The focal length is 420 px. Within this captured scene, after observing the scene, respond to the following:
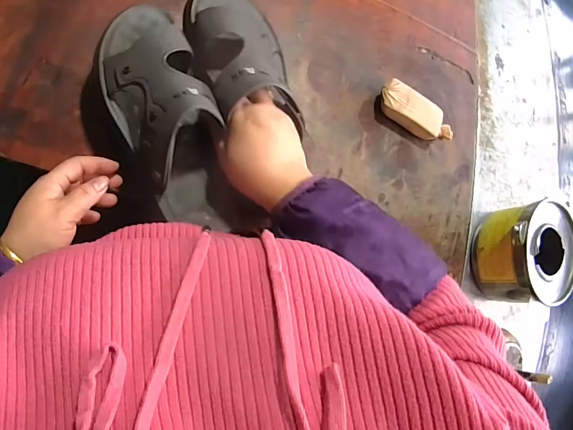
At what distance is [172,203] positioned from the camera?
396 millimetres

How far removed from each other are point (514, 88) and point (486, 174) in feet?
0.653

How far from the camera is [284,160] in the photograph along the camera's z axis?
0.378 m

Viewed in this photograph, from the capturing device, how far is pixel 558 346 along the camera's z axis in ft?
2.242

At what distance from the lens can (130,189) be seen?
395 mm

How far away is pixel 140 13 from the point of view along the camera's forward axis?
38.2cm

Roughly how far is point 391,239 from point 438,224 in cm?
22.2

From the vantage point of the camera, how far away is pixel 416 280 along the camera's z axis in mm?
332

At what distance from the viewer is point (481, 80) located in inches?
24.32

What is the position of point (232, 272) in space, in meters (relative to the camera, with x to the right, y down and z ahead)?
(-0.033, 0.035, 0.253)

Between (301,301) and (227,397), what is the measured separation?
73 millimetres

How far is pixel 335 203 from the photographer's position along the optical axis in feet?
1.168

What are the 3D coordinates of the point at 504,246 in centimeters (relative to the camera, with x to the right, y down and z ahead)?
(28.9, 4.1, 49.6)

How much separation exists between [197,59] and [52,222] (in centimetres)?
21.7

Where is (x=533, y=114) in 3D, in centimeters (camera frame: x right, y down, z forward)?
(46.0, -18.0, 65.8)

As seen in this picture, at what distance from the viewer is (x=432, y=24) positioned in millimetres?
594
